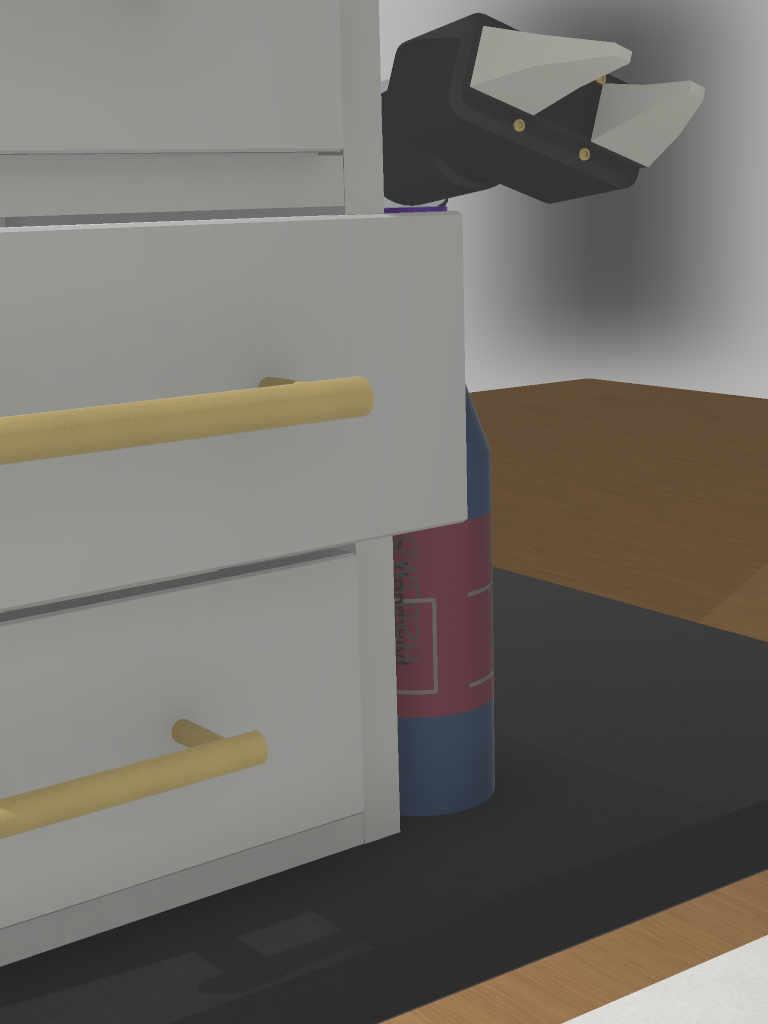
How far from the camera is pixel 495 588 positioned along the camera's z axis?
949 mm

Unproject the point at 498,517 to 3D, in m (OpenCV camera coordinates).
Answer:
(0.300, 0.014, 4.104)

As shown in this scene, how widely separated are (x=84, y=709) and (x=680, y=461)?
4493 millimetres

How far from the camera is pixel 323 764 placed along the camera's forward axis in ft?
1.80

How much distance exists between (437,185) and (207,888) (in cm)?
32.6

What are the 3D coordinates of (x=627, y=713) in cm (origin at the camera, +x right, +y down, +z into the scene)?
(11.2, 9.2, 71.8)

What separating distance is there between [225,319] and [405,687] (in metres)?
0.21

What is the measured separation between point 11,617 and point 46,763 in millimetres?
47

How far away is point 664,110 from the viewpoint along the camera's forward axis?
609mm

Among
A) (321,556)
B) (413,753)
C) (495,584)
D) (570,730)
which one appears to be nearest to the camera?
(321,556)

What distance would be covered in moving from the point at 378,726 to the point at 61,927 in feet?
0.45

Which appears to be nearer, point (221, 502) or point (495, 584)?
point (221, 502)

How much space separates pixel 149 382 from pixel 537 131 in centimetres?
27.5

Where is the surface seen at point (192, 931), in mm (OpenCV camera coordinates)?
(-63, 138, 516)

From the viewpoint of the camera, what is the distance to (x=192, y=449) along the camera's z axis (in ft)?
1.41

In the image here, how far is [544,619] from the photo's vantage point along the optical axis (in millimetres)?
878

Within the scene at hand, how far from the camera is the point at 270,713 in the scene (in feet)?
1.75

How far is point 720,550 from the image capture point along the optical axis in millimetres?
3668

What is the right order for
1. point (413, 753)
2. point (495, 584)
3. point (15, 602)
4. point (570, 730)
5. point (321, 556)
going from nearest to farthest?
point (15, 602) → point (321, 556) → point (413, 753) → point (570, 730) → point (495, 584)

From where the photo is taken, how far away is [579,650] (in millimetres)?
818

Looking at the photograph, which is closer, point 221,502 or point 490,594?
point 221,502

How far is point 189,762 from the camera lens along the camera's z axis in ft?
1.55

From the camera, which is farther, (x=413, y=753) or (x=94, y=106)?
(x=413, y=753)
